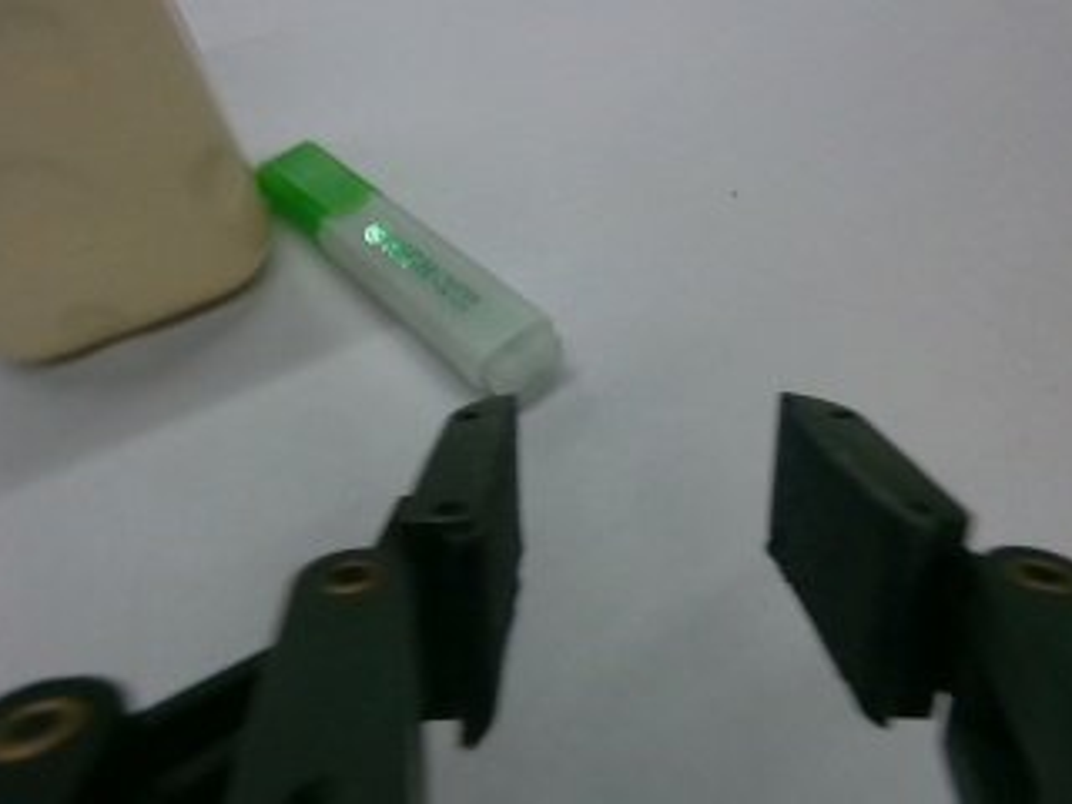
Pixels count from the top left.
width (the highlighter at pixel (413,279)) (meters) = 0.024
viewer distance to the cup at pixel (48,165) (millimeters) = 155
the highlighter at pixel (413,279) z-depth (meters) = 0.191
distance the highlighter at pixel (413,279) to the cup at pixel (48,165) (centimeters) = 8.1
